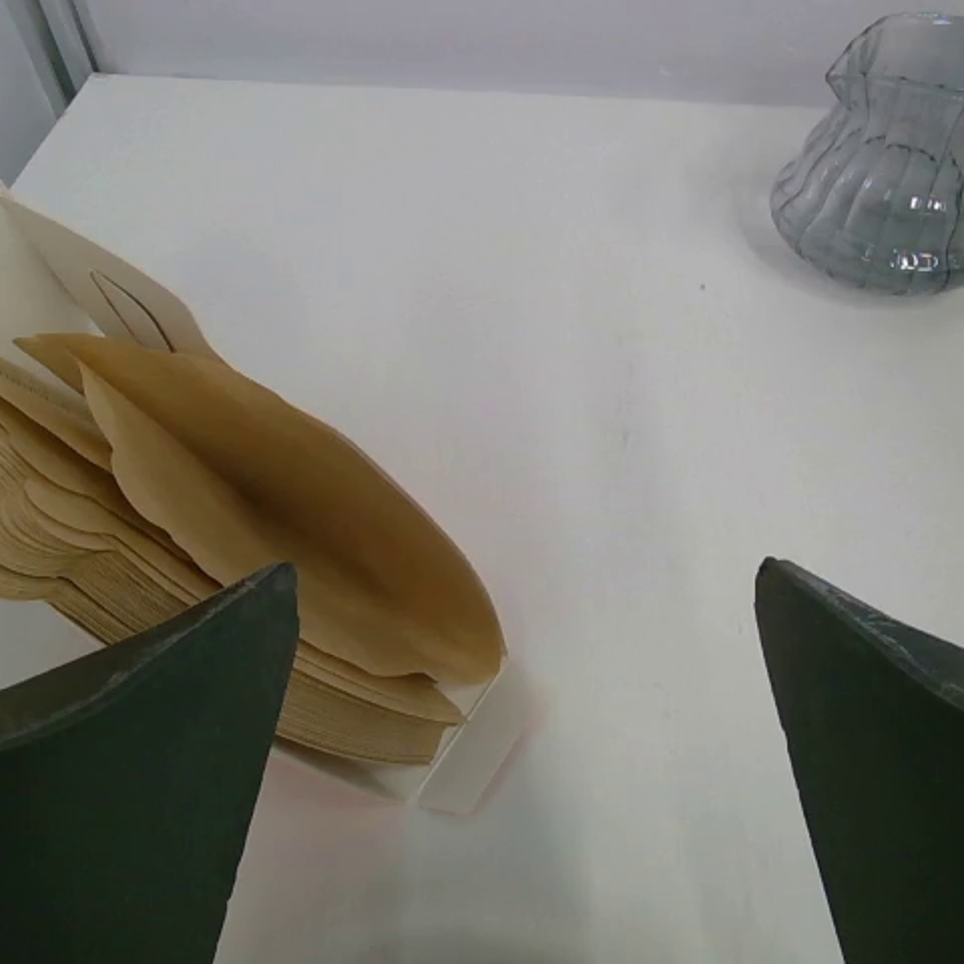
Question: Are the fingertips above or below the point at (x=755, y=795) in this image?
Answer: above

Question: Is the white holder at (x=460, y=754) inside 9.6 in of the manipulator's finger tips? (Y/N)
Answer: Y

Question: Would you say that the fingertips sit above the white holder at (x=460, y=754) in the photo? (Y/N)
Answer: Y

